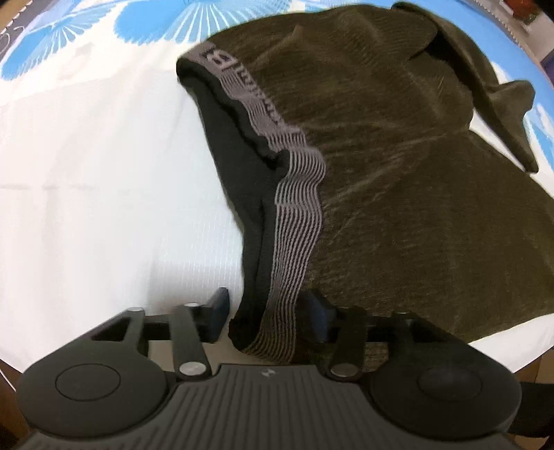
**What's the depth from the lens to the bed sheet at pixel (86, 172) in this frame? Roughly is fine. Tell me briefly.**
About 19 cm from the camera.

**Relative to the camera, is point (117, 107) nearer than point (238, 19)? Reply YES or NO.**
YES

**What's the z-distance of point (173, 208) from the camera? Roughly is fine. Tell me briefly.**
20 cm.

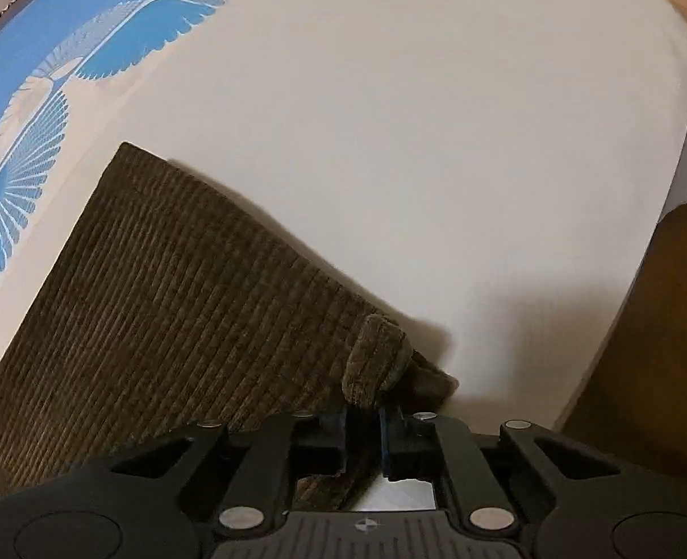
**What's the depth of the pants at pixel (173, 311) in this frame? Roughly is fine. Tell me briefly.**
About 20 cm from the camera.

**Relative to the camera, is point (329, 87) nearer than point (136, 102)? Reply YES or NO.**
YES

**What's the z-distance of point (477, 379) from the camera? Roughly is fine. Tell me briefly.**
17 cm.

